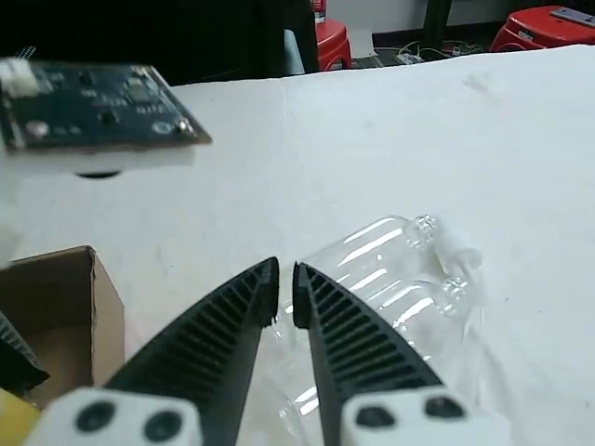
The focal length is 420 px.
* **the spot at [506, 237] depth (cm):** 28
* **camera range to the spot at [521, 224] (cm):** 29
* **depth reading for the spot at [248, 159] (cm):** 35
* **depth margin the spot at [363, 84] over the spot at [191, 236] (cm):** 15
